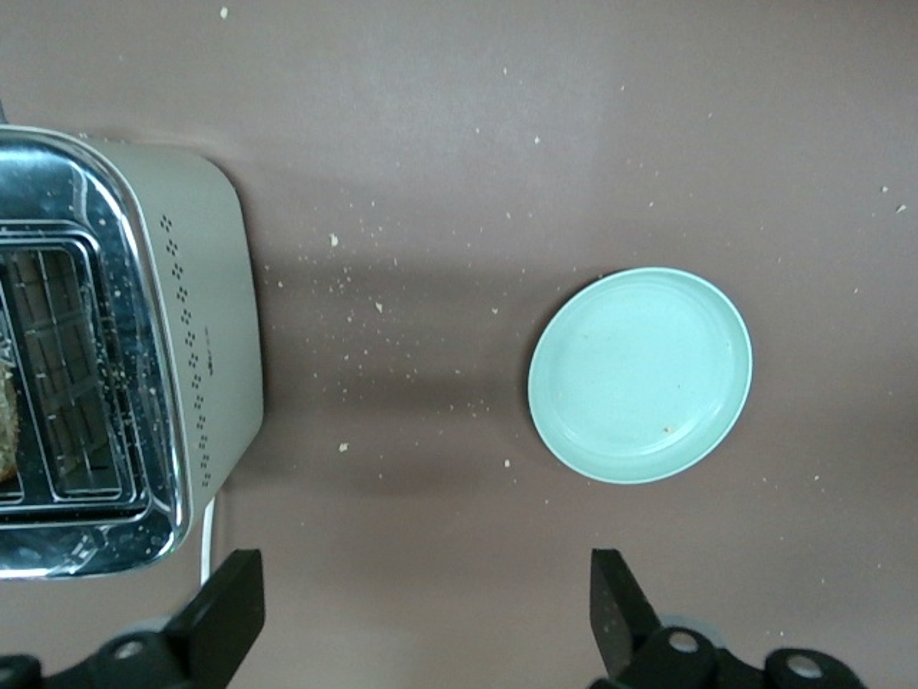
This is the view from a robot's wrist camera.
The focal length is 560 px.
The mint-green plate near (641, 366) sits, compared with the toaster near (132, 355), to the right in the photo.
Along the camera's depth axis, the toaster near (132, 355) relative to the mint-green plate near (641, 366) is closer.
